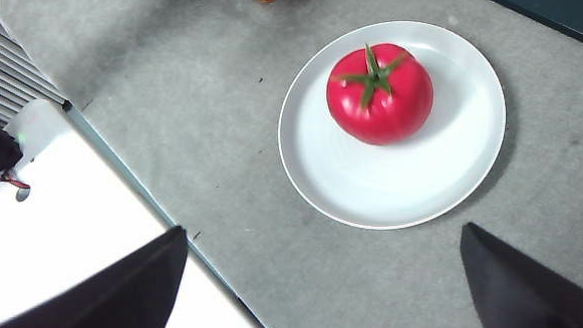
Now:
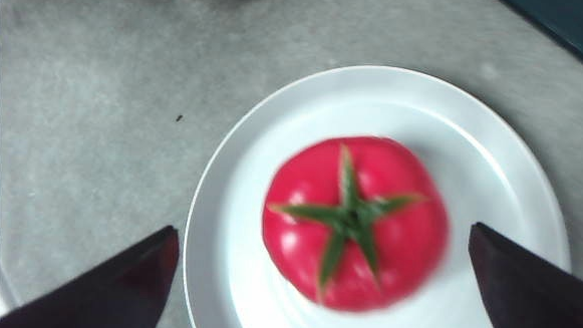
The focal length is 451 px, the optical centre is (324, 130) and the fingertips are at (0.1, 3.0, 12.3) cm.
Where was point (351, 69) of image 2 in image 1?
[370, 27]
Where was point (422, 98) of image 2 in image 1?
[414, 37]
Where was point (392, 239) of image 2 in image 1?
[399, 83]
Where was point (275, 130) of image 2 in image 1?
[326, 72]
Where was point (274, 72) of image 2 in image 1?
[320, 43]
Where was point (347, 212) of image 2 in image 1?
[373, 75]
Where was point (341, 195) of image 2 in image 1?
[371, 66]
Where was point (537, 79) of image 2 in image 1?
[480, 20]
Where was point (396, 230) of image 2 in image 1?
[400, 78]
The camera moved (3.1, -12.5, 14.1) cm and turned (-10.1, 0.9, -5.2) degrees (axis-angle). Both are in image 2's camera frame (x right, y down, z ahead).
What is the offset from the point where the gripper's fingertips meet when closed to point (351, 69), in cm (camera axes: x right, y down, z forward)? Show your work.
Match in image 1: (370, 27)
Lens distortion: small
With the camera's turn undone = (370, 27) rotated by (10.1, -0.9, 5.2) degrees = (379, -56)
Disparity in y = -56 − 69 = -125 px
Pixels from centre = -56 − 130 = -186 px
Depth = (focal length × move down − pixels from centre × move ahead) ÷ disparity = (451 × (-12.5) − (-186) × 14.1) ÷ (-125) = (-5637.5 − (-2622.6)) ÷ (-125) = -3014.9 ÷ (-125) = 24.1 cm
Right of the camera = (x − centre x) × depth ÷ focal length = (351 − 324) × 24.1 ÷ 451 = 1.4 cm
Down from the camera = (y − centre y) × depth ÷ focal length = (69 − 130) × 24.1 ÷ 451 = -3.3 cm
From the fingertips = (right, down, depth) − fingertips = (1.4, -3.3, 24.1) − (0.1, 3.0, 12.3) = (1.3, -6.3, 11.8) cm
Would the fingertips close on that exact spot? no
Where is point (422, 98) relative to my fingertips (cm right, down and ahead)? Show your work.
Match in image 1: (414, 37)
Lens distortion: small
With the camera's turn undone = (414, 37) rotated by (10.1, -0.9, 5.2) degrees = (423, -40)
Disparity in y = -40 − 98 = -138 px
Pixels from centre = -40 − 130 = -170 px
Depth = (focal length × move down − pixels from centre × move ahead) ÷ disparity = (451 × (-12.5) − (-170) × 14.1) ÷ (-138) = (-5637.5 − (-2397)) ÷ (-138) = -3240.5 ÷ (-138) = 23.5 cm
Right of the camera = (x − centre x) × depth ÷ focal length = (422 − 324) × 23.5 ÷ 451 = 5.1 cm
Down from the camera = (y − centre y) × depth ÷ focal length = (98 − 130) × 23.5 ÷ 451 = -1.7 cm
From the fingertips = (right, down, depth) − fingertips = (5.1, -1.7, 23.5) − (0.1, 3.0, 12.3) = (5.0, -4.7, 11.2) cm
Would the fingertips close on that exact spot? no
